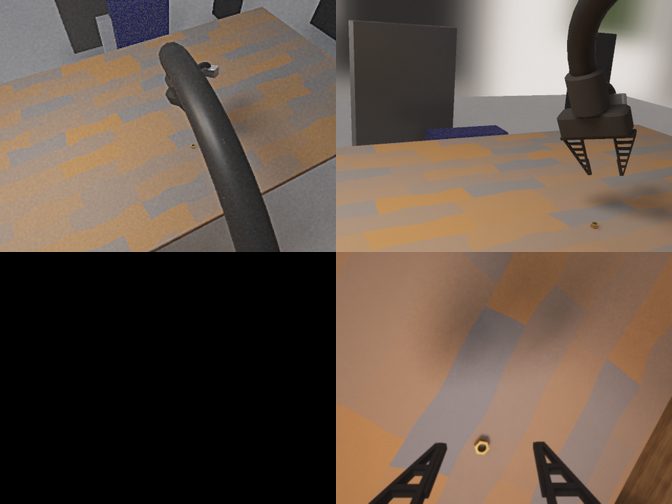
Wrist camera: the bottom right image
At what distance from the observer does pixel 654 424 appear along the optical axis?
0.251 m

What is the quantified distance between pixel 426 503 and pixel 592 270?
28.8 cm

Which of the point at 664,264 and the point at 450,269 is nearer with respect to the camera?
the point at 450,269

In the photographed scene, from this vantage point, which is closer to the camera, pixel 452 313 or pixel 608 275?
pixel 452 313

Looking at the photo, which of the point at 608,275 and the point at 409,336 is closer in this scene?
the point at 409,336

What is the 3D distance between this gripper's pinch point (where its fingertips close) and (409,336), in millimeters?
120

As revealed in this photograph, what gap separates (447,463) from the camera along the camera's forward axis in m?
0.191

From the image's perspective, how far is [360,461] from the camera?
0.172 metres

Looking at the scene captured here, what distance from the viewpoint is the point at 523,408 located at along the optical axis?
20.4cm

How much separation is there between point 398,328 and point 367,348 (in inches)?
1.17

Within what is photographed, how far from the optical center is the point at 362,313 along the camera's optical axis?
0.525ft

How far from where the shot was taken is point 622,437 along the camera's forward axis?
240mm

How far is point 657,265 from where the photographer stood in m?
0.224

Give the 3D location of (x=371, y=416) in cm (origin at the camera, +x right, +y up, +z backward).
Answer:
(-11.5, -3.3, -17.0)

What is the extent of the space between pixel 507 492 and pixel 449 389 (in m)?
0.128

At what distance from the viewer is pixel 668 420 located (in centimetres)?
53.6

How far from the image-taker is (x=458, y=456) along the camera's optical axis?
19.3 cm

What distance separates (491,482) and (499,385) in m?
0.103

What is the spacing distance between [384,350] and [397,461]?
10.1 centimetres

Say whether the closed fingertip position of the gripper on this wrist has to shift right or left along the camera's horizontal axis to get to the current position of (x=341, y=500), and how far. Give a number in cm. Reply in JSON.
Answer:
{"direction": "left", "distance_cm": 13.4}

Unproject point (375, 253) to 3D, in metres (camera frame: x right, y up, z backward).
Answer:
(-0.103, 0.100, -0.158)

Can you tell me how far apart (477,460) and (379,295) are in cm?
17.3

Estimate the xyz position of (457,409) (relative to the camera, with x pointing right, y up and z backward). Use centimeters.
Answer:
(-4.4, -3.0, -18.8)

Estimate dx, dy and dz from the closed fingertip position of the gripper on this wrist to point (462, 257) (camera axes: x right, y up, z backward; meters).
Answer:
(-0.029, 0.145, -0.060)
